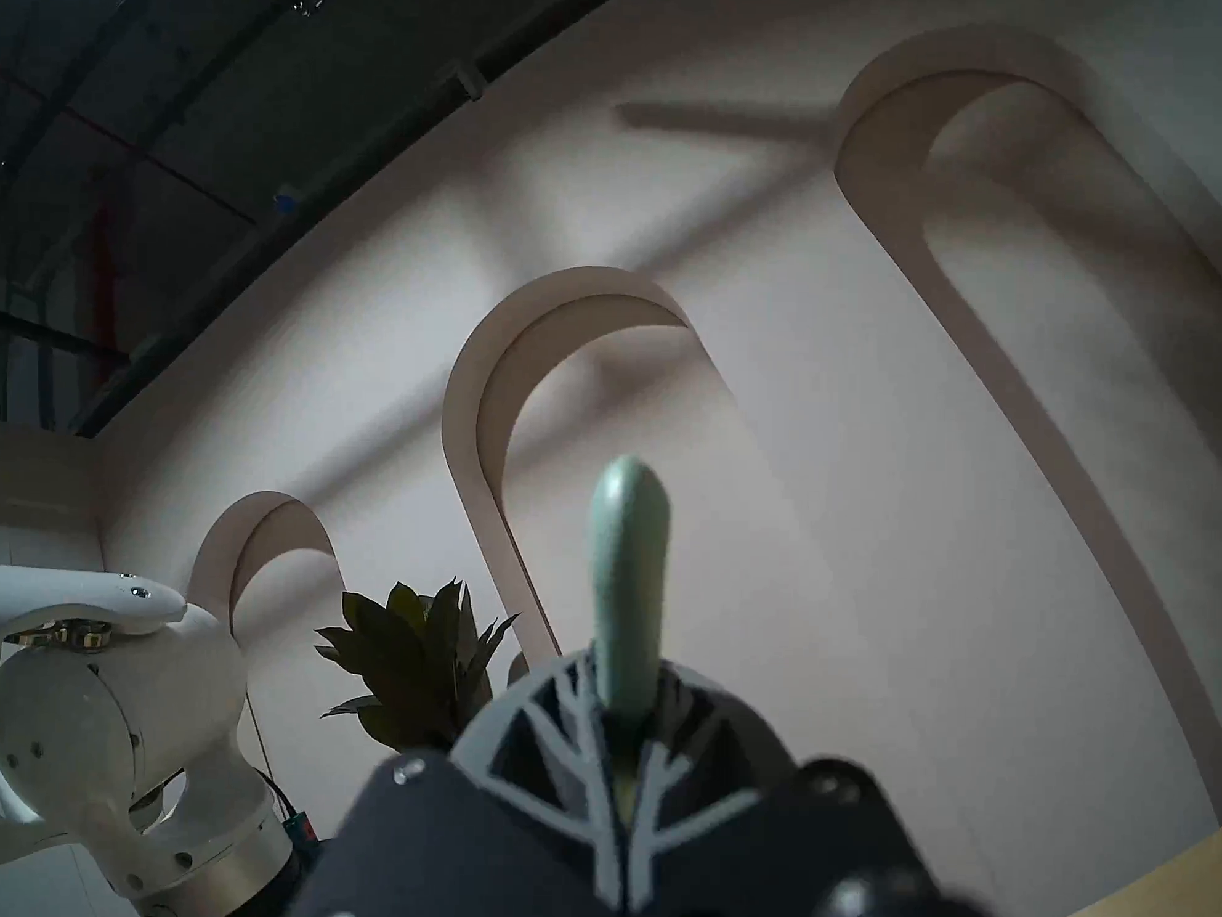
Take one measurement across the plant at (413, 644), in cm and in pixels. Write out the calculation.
True span ≈ 37.9 cm
Endpoints: (370, 735), (439, 590)
Apparent span = √((439 - 370)² + (735 - 590)²) = 161 px
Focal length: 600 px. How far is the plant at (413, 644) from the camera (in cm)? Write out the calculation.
Depth = focal length × true span / apparent span = 600 × 37.9 / 161 = 141.2 cm
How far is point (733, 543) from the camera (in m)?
1.611
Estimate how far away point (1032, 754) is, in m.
1.145
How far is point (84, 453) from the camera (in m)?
2.351
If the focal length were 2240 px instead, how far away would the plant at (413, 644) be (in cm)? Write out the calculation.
Depth = focal length × true span / apparent span = 2240 × 37.9 / 161 = 527.3 cm
